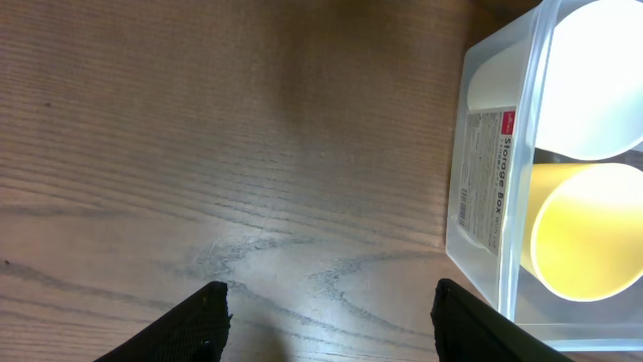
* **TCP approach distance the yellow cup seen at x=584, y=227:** 10 centimetres
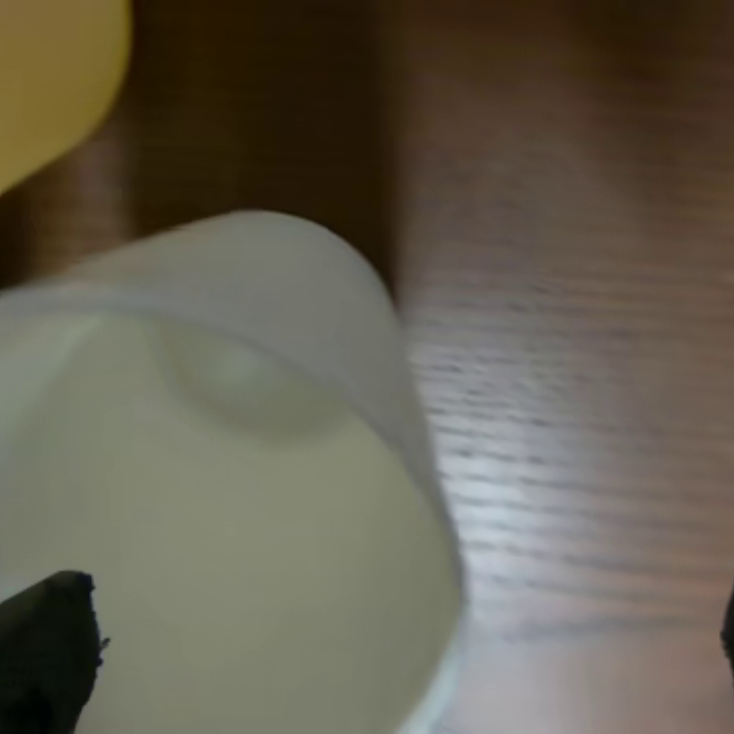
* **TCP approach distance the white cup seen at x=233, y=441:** 6 centimetres
